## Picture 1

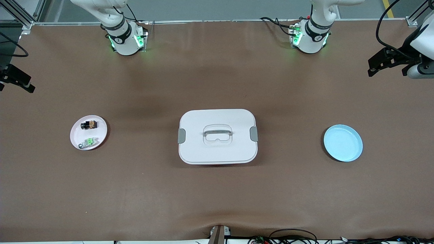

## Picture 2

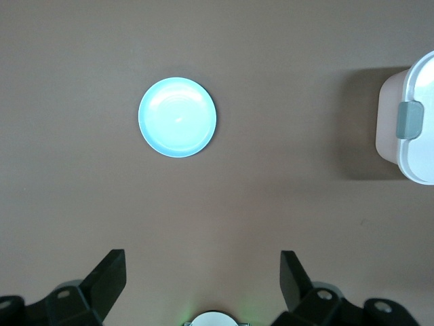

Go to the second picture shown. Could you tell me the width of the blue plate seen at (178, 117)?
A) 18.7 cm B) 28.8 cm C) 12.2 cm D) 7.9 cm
A
